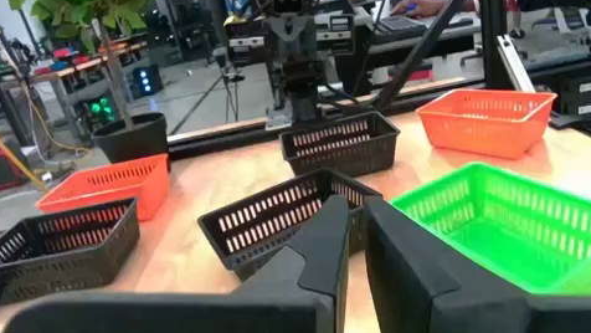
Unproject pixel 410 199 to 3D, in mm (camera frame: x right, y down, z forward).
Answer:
(106, 30, 366)

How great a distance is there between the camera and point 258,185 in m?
0.593

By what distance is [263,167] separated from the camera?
0.655 metres

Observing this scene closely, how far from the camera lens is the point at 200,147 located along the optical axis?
2.548 ft

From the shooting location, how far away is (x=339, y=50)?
57.4 cm

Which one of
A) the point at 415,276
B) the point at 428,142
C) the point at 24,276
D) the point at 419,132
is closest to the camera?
the point at 415,276

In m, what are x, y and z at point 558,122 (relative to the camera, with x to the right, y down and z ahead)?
(0.380, -0.064, 0.556)

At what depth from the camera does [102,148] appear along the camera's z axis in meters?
0.657

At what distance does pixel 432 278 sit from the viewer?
0.063 metres

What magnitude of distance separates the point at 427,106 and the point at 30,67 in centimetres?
457.2

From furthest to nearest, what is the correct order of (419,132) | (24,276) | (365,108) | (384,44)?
(384,44)
(365,108)
(419,132)
(24,276)

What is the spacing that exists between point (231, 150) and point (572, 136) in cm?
54.9

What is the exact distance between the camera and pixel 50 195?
1.869ft

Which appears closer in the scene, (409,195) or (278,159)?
(409,195)

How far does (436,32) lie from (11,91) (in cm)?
468.4

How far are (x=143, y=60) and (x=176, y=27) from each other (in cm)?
59.0

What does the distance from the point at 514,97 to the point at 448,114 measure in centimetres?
11.4

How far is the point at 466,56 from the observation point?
1143mm

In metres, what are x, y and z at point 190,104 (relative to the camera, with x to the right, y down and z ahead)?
(-1.232, -0.731, 4.793)

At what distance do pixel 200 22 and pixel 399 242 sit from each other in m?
5.066

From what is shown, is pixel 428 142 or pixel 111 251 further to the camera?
pixel 428 142

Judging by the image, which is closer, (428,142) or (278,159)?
(428,142)

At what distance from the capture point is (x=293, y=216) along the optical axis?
1.510 ft
